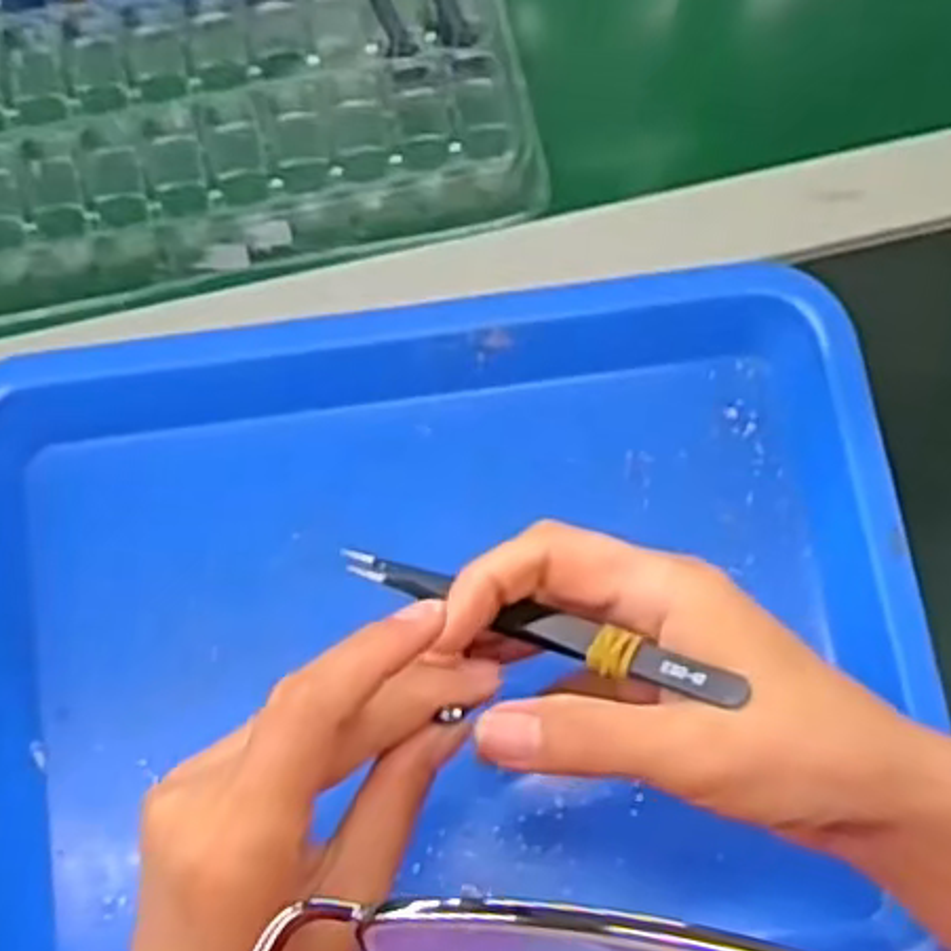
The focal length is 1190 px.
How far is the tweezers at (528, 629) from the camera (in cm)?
33.1
